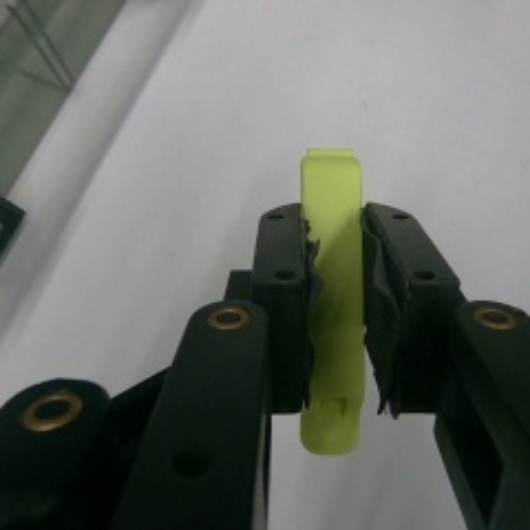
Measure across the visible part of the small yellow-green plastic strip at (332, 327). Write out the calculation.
Actual span ≈ 6.0 cm
Edges: (332, 151), (332, 453)
Span in the image = 453 - 151 = 302 px
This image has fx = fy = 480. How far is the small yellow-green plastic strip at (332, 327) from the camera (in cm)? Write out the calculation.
Distance = focal length · actual span / span in the image = 480 · 6.0 / 302 = 9.5 cm
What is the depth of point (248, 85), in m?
0.17
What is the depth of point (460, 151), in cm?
17.5
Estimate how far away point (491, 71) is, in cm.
18.3
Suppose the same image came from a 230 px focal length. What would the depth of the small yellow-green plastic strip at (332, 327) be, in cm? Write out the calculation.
Distance = focal length · actual span / span in the image = 230 · 6.0 / 302 = 4.6 cm
